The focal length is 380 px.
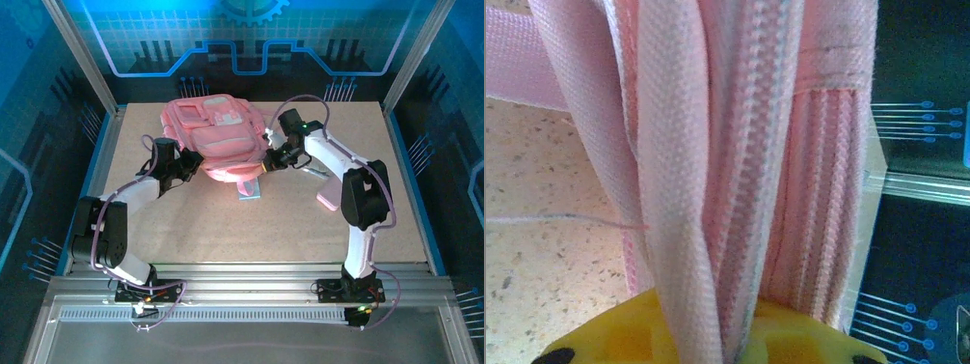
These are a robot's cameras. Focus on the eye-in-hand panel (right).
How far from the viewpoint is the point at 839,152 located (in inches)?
2.96

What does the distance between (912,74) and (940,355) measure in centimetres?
51.5

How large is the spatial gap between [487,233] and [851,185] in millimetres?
147

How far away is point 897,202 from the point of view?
0.86 metres

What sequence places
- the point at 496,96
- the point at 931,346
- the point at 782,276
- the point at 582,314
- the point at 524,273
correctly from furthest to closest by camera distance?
the point at 931,346
the point at 582,314
the point at 524,273
the point at 496,96
the point at 782,276

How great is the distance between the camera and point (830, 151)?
0.07 meters

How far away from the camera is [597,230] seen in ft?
0.65

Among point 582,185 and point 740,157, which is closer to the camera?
point 740,157

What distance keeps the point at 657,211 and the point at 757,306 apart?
0.114 ft

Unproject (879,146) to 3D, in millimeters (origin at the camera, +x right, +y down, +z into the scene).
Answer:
(300, -69, 756)

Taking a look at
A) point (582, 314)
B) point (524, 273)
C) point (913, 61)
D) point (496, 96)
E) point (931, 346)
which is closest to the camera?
point (496, 96)

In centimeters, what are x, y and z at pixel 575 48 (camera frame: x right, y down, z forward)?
(-3.9, -3.4, 9.2)

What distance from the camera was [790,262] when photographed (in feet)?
0.26

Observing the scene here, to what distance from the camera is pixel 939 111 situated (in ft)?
2.00

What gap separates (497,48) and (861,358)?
0.16 meters

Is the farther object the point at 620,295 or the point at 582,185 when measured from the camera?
the point at 620,295

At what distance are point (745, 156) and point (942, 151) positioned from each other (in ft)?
2.50

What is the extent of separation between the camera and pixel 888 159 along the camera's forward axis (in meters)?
0.81

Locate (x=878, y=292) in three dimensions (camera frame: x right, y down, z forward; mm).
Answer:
(311, 230, 800)

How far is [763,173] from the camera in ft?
0.20

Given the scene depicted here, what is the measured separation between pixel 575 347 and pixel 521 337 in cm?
13.5

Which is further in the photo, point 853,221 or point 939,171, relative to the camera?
point 939,171

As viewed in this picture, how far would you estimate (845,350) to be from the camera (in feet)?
0.21
